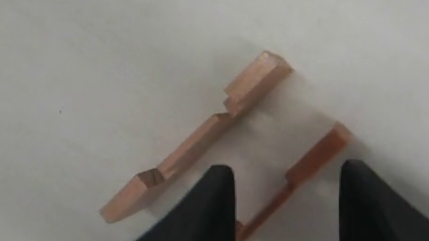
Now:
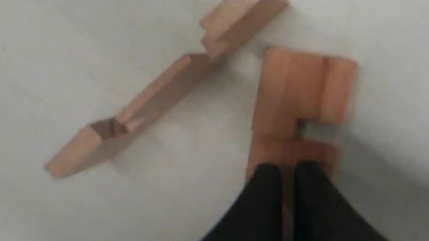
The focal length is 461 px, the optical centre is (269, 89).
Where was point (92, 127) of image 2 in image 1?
[139, 177]
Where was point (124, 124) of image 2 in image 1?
[163, 174]
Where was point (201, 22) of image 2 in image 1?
[225, 90]
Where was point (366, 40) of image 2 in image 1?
[357, 97]
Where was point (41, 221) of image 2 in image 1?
out of view
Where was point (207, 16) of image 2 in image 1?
[230, 84]
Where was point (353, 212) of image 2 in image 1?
on the gripper
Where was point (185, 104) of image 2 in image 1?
[210, 155]
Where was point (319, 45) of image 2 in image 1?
[319, 102]
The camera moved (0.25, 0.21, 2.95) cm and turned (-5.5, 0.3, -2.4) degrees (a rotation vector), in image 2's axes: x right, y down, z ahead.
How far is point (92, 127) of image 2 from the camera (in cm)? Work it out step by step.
Match in image 1: (139, 177)
Lens distortion: small
Without the rotation = (139, 177) rotated by (5.5, -0.3, 2.4) degrees = (135, 126)
Disparity in x = 135 - 92 = 43 px
Pixels from centre = 135 - 269 = -134 px
Depth = (focal length · move right - pixels from centre · move ahead) / disparity = (461 · 0.25 - (-134) · 2.95) / 43 = (115.25 - (-395.3)) / 43 = 510.55 / 43 = 11.9 cm
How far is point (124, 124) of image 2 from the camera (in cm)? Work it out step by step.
Match in image 1: (163, 174)
Lens distortion: small
Without the rotation = (163, 174) rotated by (5.5, -0.3, 2.4) degrees = (159, 125)
Disparity in x = 159 - 124 = 35 px
Pixels from centre = 159 - 269 = -110 px
Depth = (focal length · move right - pixels from centre · move ahead) / disparity = (461 · 0.25 - (-110) · 2.95) / 35 = (115.25 - (-324.5)) / 35 = 439.75 / 35 = 12.6 cm
